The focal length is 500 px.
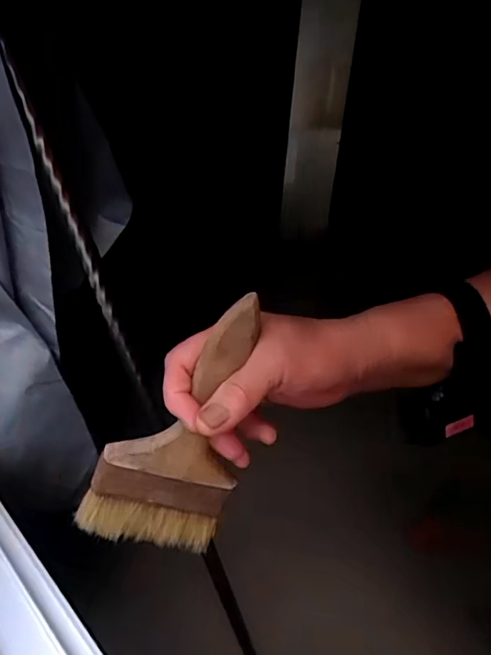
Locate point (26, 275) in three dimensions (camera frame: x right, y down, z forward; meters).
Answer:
(-0.182, -0.043, 0.411)

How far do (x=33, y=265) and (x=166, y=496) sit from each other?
0.214 metres

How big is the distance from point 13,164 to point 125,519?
0.264 m

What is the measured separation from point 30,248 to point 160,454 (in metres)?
0.202

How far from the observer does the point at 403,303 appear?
1.110 feet

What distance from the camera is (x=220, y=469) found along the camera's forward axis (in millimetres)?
336

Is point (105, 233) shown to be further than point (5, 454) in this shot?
Yes

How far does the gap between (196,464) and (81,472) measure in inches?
11.07

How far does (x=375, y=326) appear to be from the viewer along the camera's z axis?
0.321 m

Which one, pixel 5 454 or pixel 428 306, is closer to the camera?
pixel 428 306

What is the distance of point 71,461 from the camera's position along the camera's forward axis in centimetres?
52.7

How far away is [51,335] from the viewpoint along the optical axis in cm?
43.9

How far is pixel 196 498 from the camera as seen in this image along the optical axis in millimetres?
343

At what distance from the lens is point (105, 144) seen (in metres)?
0.535

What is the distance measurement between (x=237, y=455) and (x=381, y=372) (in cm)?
10.9

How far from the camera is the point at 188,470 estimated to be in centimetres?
32.9

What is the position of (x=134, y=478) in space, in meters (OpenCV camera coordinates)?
(-0.073, 0.099, 0.326)

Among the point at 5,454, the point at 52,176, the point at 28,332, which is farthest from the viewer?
the point at 5,454

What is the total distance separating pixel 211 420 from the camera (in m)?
0.273

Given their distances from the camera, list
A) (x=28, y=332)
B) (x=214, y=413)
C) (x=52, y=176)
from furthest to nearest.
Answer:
(x=28, y=332) > (x=52, y=176) > (x=214, y=413)

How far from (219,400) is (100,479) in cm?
10.6

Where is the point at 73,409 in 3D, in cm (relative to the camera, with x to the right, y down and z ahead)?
(-16.8, 8.0, 48.3)

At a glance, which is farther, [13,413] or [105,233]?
[105,233]
